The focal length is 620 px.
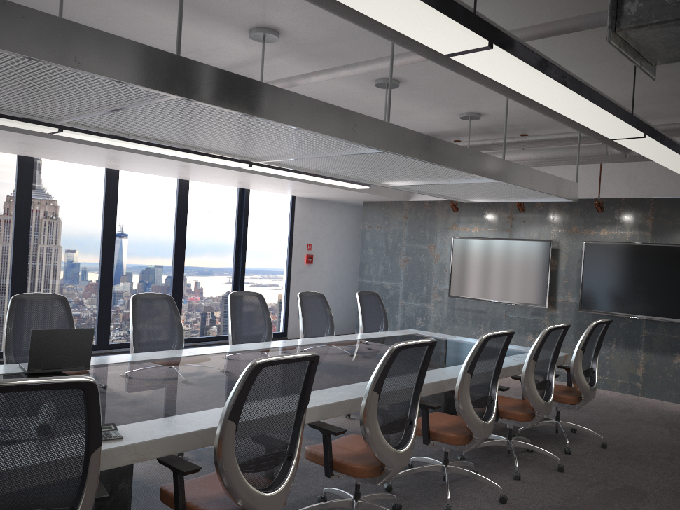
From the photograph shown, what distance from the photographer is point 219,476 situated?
2602 mm

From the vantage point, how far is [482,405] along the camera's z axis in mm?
4117

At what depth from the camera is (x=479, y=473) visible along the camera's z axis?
469cm

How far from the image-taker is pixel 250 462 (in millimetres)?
2658

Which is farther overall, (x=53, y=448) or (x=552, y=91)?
(x=552, y=91)

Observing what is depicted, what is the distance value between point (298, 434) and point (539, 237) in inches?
269

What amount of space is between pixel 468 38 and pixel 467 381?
230 cm

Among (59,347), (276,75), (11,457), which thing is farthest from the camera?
(276,75)

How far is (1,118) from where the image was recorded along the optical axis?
4744 mm

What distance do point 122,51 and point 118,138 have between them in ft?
9.52

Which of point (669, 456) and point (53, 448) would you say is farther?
point (669, 456)

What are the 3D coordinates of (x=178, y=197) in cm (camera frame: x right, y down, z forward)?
(-244, -87, 939)

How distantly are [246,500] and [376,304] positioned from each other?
4.82 meters

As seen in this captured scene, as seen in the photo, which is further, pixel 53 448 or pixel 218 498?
pixel 218 498

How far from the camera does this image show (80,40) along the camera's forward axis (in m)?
2.59

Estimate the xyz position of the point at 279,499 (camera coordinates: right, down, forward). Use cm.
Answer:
(-26, 107, 273)

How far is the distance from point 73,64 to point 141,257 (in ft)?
22.0

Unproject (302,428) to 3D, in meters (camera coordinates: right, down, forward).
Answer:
(-0.18, 0.80, 2.87)

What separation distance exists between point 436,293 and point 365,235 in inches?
71.2

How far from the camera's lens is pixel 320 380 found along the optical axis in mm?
4134

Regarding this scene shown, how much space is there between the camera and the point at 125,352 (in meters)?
8.78

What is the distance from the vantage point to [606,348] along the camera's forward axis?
8.22 meters

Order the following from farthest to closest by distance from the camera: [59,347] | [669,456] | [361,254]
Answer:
1. [361,254]
2. [669,456]
3. [59,347]
